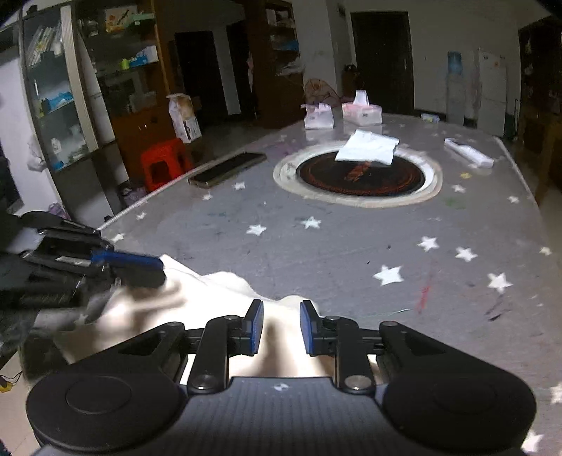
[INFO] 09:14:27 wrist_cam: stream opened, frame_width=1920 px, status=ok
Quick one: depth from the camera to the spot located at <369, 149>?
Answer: 0.51 m
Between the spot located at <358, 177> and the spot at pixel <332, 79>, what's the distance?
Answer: 4.02 m
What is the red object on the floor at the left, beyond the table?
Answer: It is a red plastic stool.
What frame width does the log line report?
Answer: The log line reports a frame width of 1920 px.
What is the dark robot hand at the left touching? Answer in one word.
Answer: Cloth
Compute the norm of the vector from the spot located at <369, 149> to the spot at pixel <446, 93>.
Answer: 4.50 m
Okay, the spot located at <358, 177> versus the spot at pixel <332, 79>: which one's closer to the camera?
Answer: The spot located at <358, 177>
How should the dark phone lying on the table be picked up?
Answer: Gently, by its edges.
